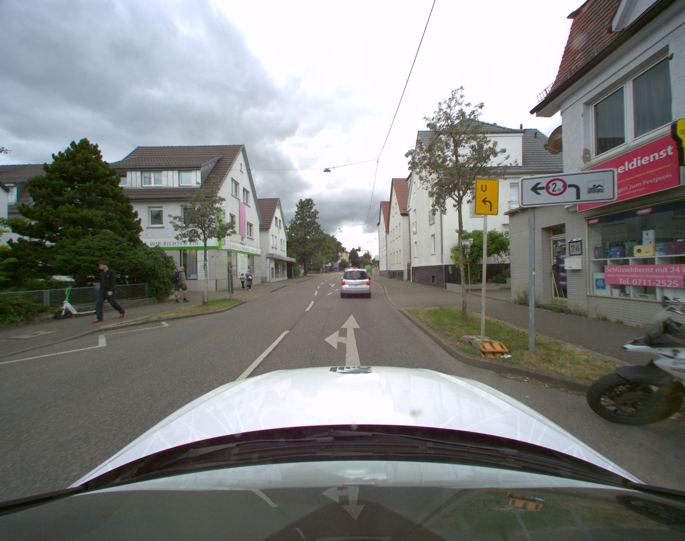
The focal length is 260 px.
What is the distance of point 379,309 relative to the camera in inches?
388

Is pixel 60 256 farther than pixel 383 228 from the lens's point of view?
No

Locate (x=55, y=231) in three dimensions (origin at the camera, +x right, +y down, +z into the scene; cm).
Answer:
(-1368, -176, 1202)

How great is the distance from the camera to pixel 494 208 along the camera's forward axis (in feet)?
14.8

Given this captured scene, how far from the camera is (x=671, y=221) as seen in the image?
7.08m

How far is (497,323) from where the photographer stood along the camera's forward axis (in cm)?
638

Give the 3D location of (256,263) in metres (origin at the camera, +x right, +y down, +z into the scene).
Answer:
(-9.46, -0.56, 26.60)

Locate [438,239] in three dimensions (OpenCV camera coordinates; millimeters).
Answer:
(6216, -1980, 17462)

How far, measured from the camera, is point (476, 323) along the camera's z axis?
664cm

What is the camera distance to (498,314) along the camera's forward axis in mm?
7846

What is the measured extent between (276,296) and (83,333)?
971cm

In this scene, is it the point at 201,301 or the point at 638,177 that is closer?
the point at 638,177

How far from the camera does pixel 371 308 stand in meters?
10.2

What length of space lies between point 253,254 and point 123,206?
42.9 feet

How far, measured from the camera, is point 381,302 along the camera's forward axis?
1189 cm

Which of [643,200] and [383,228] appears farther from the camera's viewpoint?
[383,228]

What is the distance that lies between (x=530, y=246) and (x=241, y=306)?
11828 millimetres

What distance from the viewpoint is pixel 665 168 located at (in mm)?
4905

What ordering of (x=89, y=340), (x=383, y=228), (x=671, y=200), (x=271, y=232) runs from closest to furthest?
(x=671, y=200) → (x=89, y=340) → (x=271, y=232) → (x=383, y=228)

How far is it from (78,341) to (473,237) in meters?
16.9

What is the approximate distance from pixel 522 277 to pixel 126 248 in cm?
1616

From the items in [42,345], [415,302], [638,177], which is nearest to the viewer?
[638,177]

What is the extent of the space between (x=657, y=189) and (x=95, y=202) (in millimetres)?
19596
